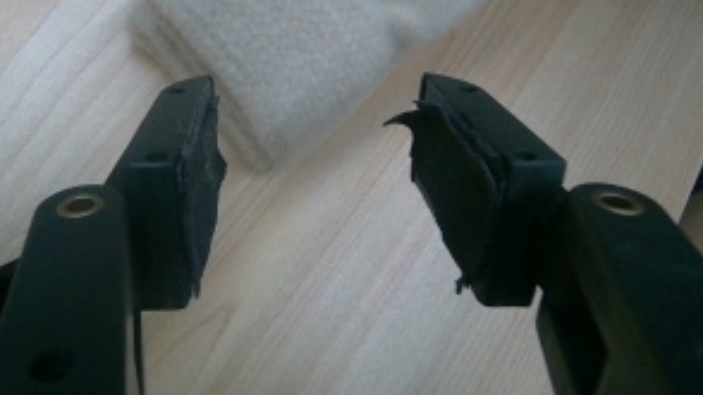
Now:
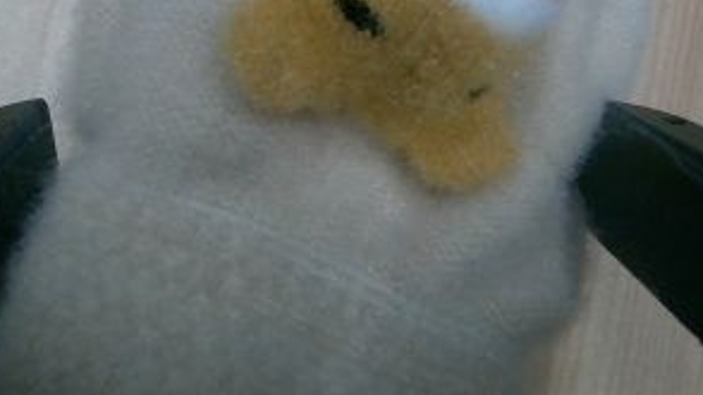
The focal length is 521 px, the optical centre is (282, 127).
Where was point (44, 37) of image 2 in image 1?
out of view
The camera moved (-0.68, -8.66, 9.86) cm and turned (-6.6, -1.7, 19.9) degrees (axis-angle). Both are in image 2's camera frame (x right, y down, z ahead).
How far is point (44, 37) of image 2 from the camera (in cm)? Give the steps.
In image 1: out of view, so can't triangulate
Depth by eye ~ 10.8 cm
